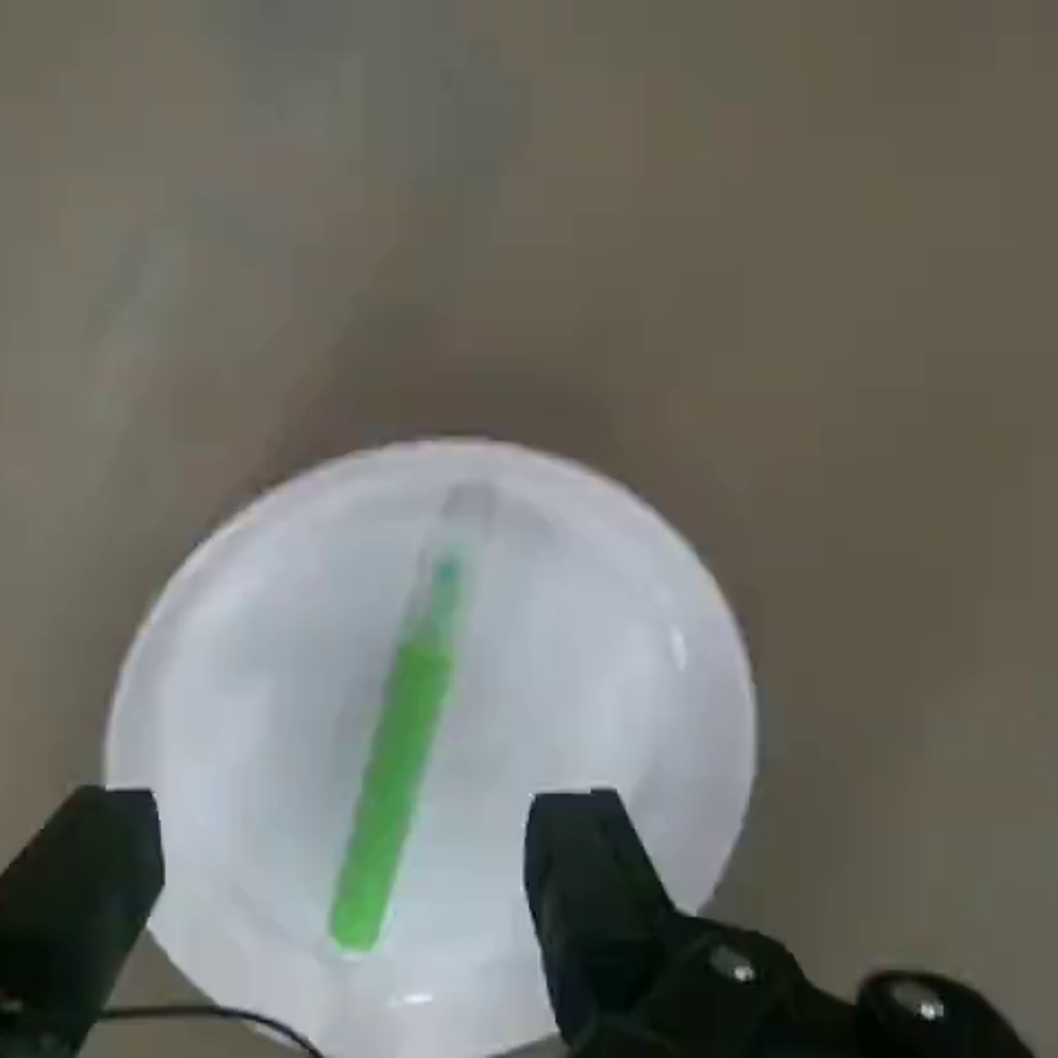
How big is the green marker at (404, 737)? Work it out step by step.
True span ~ 12.5 cm
Edge pixels: (351, 951), (451, 551)
Span in pixels = sqrt((451 - 351)**2 + (951 - 551)**2) = 412 px
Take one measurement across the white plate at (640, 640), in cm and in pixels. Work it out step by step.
True span ~ 18.7 cm
Edge pixels: (173, 958), (678, 535)
Span in pixels = sqrt((678 - 173)**2 + (958 - 535)**2) = 659 px
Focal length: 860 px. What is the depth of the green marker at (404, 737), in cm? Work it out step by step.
Distance = focal length * true span / span in pixels = 860 * 12.5 / 412 = 26.1 cm
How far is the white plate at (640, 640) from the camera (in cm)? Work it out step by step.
Distance = focal length * true span / span in pixels = 860 * 18.7 / 659 = 24.4 cm
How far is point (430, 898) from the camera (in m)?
0.255
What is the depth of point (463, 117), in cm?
22.6
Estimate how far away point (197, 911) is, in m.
0.245
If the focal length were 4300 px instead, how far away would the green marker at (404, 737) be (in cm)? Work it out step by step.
Distance = focal length * true span / span in pixels = 4300 * 12.5 / 412 = 130.5 cm
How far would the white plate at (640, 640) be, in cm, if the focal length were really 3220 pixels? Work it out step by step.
Distance = focal length * true span / span in pixels = 3220 * 18.7 / 659 = 91.4 cm
